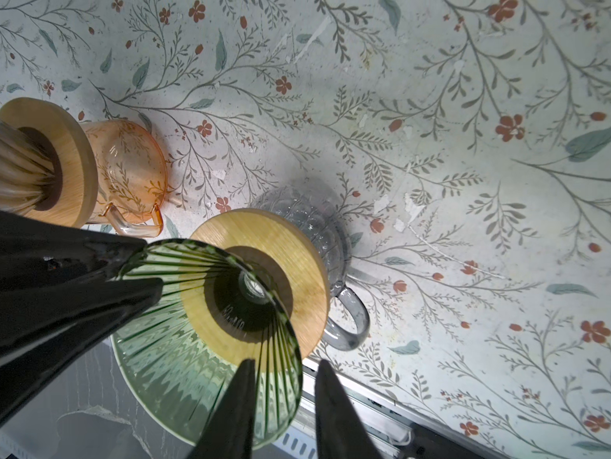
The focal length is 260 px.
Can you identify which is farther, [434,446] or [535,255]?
[434,446]

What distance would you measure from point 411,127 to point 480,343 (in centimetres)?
18.6

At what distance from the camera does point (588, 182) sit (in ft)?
0.666

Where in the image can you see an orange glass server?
(128, 166)

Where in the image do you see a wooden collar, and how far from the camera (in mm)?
[289, 247], 145 mm

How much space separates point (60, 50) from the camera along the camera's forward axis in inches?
10.60

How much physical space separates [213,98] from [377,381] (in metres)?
0.311

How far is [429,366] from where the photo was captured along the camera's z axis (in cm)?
25.9

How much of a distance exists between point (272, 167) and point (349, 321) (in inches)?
6.37

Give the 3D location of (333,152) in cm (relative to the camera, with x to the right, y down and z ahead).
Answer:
(2.4, -6.4, 23.4)

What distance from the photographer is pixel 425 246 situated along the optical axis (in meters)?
0.236

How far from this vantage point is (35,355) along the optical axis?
8.4cm

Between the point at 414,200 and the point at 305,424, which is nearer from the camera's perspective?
the point at 414,200

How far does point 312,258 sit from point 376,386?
0.201 m

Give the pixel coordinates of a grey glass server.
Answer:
[346, 320]

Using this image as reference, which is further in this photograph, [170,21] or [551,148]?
[170,21]

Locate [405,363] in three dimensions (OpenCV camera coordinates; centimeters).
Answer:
(9.6, 12.2, 26.4)

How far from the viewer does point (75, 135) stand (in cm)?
17.7

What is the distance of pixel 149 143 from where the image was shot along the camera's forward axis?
0.262 m

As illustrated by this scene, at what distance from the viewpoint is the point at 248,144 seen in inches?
9.79
